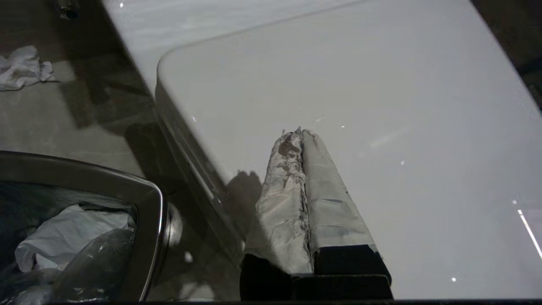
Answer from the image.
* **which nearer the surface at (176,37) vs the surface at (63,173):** the surface at (176,37)
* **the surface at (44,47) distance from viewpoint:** 65.3 cm
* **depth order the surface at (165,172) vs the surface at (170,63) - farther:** the surface at (165,172)
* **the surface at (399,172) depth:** 25.4 cm
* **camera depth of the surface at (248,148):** 21.9 cm
